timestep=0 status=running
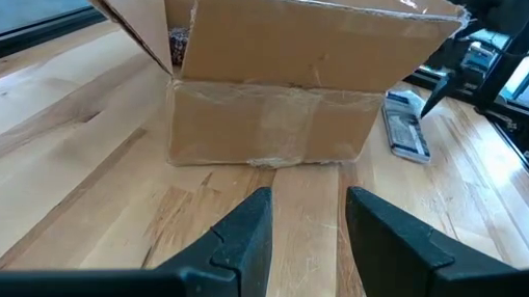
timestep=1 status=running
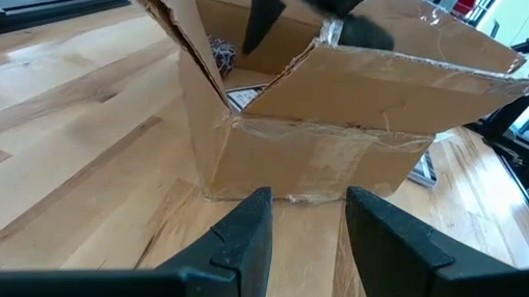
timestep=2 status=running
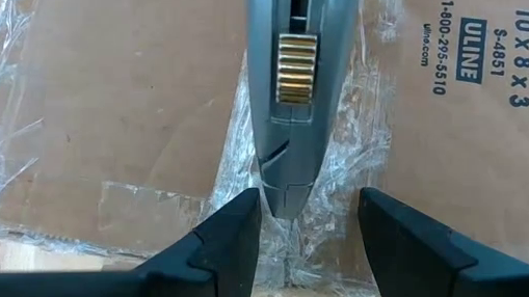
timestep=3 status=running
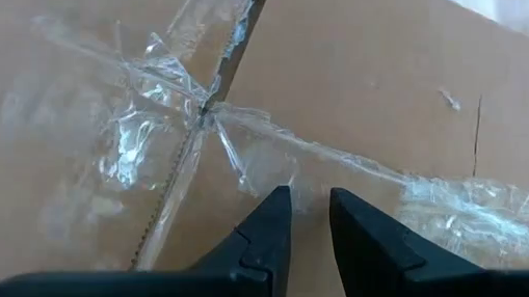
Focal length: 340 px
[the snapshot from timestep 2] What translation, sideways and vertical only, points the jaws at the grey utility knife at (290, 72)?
Approximately 8 millimetres left and 45 millimetres up.
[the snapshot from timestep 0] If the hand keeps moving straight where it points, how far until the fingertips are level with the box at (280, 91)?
Approximately 200 millimetres.
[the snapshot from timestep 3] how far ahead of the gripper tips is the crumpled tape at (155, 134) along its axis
Something like 15 millimetres.
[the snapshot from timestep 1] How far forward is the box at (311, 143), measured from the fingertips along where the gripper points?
Roughly 155 millimetres ahead of the tips.
